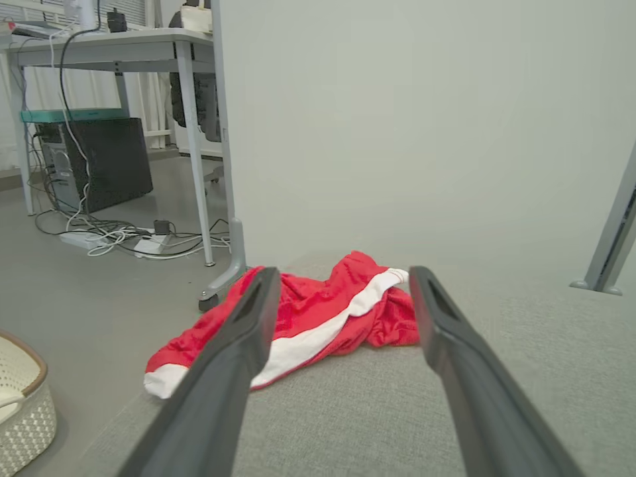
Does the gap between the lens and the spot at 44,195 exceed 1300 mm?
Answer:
yes
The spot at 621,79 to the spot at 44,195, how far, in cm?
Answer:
around 236.9 cm
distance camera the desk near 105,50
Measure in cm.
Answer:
around 120.5 cm
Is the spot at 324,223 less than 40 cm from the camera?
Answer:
no
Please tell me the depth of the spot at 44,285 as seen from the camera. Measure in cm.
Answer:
around 117.6 cm
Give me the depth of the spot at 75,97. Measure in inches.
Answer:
around 88.5 in
